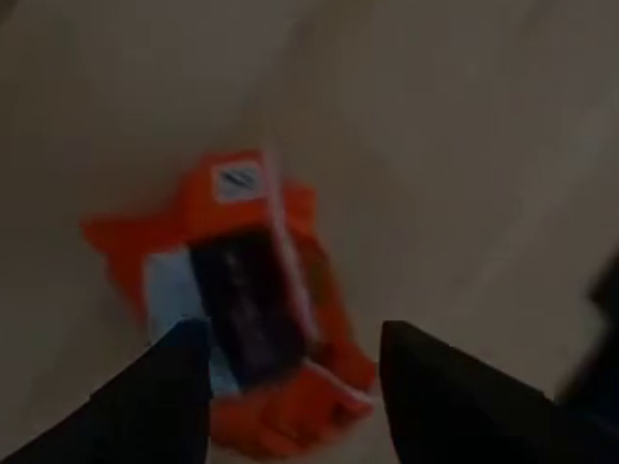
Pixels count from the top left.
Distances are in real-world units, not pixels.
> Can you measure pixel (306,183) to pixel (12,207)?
~6.8 centimetres.
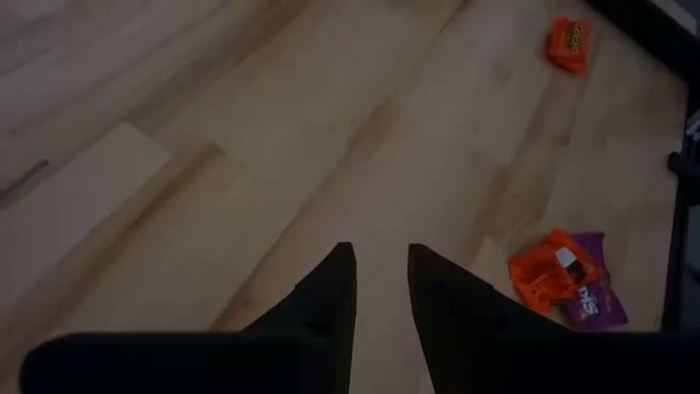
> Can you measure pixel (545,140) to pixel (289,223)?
~28.7 centimetres.
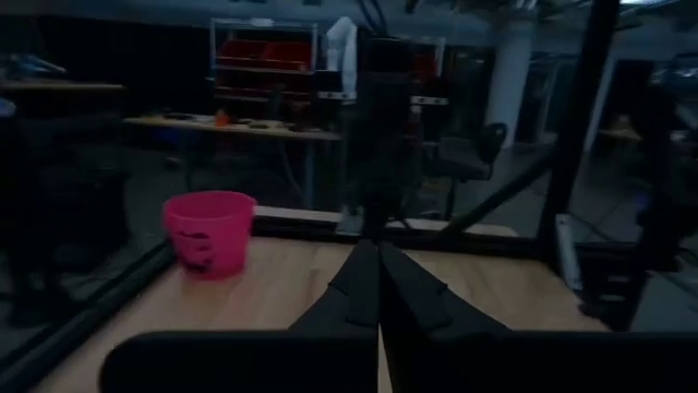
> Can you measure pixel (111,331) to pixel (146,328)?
~4.2 centimetres.
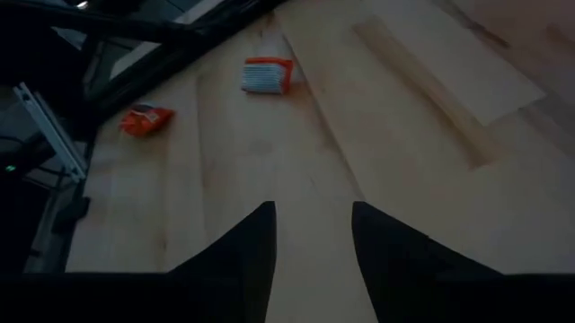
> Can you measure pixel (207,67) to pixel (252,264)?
~38.8 centimetres.
